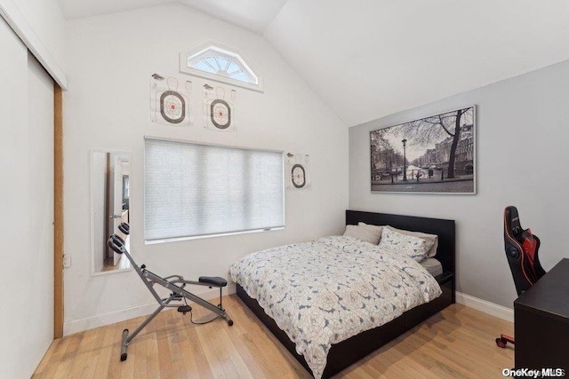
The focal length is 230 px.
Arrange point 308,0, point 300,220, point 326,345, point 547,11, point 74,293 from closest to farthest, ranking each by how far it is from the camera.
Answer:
point 326,345 → point 547,11 → point 74,293 → point 308,0 → point 300,220

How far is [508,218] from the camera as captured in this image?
161cm

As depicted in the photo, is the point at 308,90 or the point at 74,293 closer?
the point at 74,293

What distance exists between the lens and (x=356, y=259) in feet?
8.28

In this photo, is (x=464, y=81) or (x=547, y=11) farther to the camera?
(x=464, y=81)

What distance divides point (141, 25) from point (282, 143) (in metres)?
2.08

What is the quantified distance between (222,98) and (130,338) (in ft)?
8.75

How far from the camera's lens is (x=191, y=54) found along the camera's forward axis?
9.22 feet

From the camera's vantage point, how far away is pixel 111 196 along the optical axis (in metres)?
2.36

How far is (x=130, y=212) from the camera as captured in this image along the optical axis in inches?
95.7

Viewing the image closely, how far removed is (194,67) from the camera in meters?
2.80

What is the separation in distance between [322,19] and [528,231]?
2856mm

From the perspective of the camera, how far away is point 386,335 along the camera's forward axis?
1.98 meters

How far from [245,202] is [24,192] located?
2031 mm

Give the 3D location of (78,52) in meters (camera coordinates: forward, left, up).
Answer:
(2.23, 1.97, 1.31)

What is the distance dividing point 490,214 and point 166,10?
4.25m

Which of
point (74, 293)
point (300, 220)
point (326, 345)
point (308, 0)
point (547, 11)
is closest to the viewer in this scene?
point (326, 345)

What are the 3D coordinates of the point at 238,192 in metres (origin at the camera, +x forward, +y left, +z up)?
(3.12, 0.62, -0.04)

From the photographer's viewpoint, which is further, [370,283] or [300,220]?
[300,220]

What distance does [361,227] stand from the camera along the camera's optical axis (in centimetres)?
337

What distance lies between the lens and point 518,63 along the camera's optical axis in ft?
7.17

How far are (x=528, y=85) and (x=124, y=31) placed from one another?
4.07m

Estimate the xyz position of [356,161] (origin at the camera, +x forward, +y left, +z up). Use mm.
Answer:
(3951, -1219, 484)
